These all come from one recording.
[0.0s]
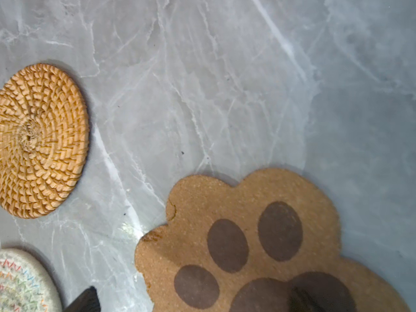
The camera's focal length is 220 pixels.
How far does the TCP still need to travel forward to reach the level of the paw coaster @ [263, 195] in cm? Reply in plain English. 3 centimeters or so.
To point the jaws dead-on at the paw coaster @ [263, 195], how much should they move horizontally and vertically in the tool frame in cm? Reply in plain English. Slide 3 centimeters to the right and 3 centimeters up.
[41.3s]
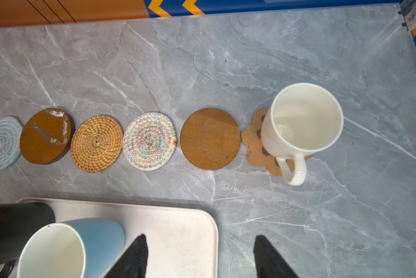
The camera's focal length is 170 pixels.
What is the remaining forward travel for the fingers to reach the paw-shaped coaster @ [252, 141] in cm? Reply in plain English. I'd say 21 centimeters.
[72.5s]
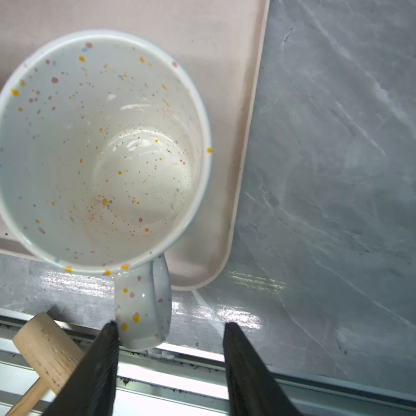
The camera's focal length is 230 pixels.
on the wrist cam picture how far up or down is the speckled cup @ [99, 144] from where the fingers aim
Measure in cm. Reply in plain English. You need 5 centimeters up.
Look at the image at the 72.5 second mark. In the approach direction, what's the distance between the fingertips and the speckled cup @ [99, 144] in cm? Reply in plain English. 9 centimeters or so.
